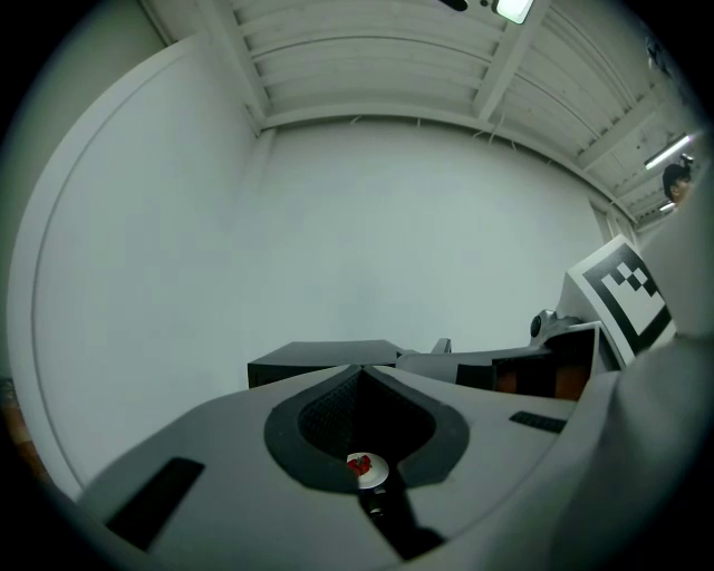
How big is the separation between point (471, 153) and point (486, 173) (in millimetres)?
239

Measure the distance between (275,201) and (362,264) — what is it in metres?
0.720

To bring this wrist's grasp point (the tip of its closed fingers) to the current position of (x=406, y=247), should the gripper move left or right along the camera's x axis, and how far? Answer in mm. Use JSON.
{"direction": "right", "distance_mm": 260}

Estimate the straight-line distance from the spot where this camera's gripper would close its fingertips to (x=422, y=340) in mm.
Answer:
841

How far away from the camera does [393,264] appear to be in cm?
91.0

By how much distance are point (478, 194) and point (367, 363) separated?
1369mm

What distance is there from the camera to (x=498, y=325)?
855 millimetres

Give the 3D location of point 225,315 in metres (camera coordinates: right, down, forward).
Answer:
(-0.779, 0.185, 0.825)

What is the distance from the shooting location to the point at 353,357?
37.5cm

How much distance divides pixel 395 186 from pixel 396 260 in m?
0.514

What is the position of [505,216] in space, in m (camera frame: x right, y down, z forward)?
(1.096, -0.500, 0.980)

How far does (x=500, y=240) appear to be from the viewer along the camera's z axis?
0.948m

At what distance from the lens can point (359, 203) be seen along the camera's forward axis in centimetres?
97.6

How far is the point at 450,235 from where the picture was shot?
3.107 feet

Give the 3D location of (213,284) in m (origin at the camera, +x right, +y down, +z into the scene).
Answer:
(-0.835, 0.009, 0.789)

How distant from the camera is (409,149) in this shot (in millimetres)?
1071

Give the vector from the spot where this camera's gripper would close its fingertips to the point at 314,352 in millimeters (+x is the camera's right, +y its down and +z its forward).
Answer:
(-130, 134, 316)

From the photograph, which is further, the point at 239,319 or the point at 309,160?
the point at 309,160

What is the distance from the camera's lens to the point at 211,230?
76.1cm

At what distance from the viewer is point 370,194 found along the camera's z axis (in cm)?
98.8

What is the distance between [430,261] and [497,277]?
0.484 meters

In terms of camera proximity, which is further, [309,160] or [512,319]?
[309,160]

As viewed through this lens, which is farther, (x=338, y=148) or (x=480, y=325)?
(x=338, y=148)

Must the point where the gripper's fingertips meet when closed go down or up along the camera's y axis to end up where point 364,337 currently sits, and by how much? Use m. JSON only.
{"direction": "down", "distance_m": 0.225}

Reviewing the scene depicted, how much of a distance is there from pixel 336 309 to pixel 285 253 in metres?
0.436
